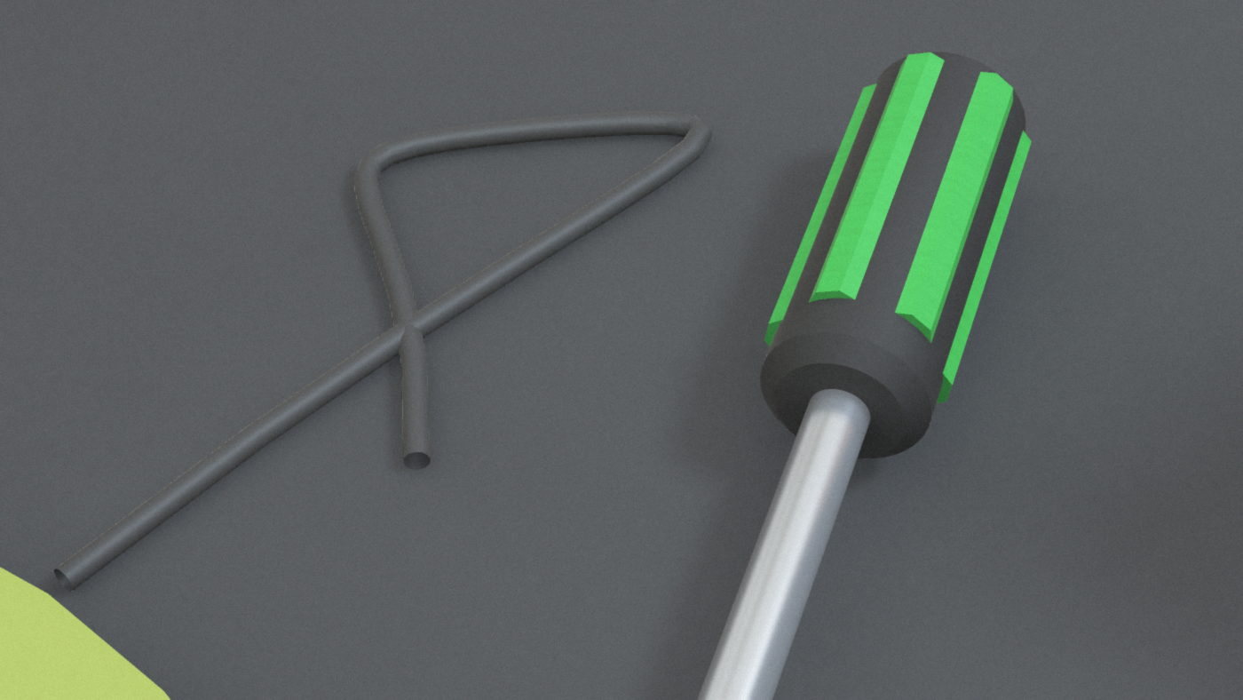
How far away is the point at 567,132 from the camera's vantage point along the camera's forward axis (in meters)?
0.409

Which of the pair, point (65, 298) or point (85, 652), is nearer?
point (85, 652)

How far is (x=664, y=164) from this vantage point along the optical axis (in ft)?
1.317

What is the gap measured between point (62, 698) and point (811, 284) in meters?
0.118

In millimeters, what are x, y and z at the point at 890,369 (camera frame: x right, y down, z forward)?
(37, 3, 345)

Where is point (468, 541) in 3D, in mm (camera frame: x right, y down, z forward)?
(-21, 27, 353)

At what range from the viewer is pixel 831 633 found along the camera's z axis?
34.2cm

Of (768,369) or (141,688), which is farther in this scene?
(768,369)

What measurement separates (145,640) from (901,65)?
0.473 ft

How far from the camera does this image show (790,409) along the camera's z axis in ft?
1.165

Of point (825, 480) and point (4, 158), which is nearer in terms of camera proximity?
point (825, 480)

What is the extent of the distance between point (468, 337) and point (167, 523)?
5.5 cm

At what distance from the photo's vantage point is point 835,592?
347mm

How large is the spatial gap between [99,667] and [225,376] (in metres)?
0.067

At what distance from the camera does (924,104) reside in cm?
37.8

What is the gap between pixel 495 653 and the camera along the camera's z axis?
340mm

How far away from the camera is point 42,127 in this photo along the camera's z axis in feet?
1.354
